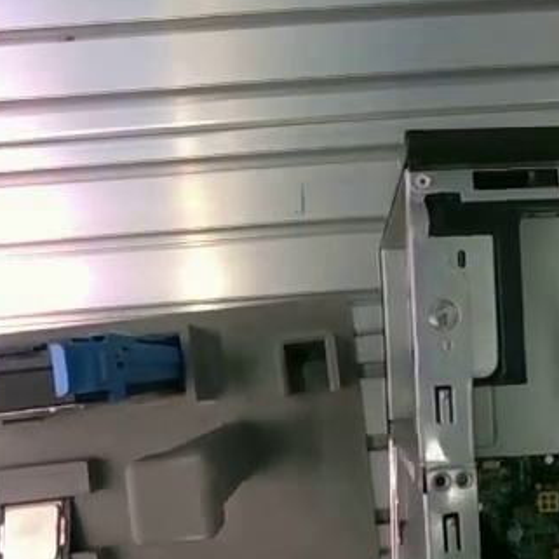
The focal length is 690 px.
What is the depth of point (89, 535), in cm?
36.3
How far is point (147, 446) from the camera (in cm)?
36.6
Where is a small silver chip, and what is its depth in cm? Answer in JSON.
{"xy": [32, 526], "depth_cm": 35.5}
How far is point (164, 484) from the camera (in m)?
0.230
